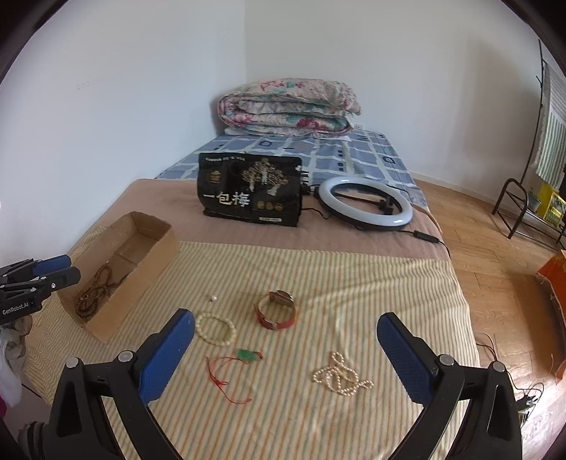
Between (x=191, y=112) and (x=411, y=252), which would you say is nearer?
(x=411, y=252)

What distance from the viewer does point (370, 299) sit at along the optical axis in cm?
32.1

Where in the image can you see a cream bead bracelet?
[216,329]

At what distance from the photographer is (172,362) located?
2.88 inches

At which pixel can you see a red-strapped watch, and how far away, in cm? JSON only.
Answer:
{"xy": [279, 309], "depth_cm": 31.5}

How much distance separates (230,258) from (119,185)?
0.556m

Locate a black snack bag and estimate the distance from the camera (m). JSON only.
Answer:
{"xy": [252, 191], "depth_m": 0.456}

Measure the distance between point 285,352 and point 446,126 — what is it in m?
1.771

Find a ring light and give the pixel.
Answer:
(366, 203)

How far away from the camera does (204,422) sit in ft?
0.579

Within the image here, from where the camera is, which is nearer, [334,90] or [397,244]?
[397,244]

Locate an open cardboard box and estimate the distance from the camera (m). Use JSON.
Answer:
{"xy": [146, 262], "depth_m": 0.318}

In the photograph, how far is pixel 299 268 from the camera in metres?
0.374

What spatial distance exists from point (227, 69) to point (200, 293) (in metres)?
1.353

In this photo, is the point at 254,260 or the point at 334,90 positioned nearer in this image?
the point at 254,260

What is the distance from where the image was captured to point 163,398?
0.194 m

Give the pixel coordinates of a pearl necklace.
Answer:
[339, 373]

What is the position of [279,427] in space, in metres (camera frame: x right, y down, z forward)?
(-0.005, 0.228, 0.180)

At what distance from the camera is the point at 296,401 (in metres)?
0.207

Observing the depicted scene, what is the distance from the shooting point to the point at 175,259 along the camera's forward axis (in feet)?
1.297

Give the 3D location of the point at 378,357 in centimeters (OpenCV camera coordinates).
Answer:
(13.2, 17.3, 24.5)

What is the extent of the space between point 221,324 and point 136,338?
0.147 m

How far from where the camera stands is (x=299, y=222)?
48.5 centimetres
